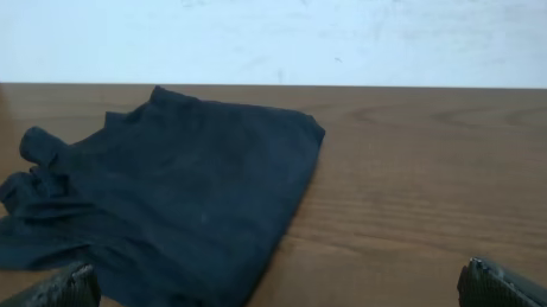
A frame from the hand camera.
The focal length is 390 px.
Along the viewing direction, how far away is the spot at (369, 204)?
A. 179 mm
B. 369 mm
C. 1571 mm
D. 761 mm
B. 369 mm
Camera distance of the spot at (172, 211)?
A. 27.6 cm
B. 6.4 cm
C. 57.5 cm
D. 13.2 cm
A. 27.6 cm
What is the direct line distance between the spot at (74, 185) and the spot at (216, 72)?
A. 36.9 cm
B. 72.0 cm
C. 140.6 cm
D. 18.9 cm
A. 36.9 cm
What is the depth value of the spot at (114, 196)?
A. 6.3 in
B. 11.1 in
B. 11.1 in
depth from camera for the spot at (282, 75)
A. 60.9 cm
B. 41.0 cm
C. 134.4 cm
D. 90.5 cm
A. 60.9 cm
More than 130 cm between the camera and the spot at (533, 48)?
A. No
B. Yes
A. No
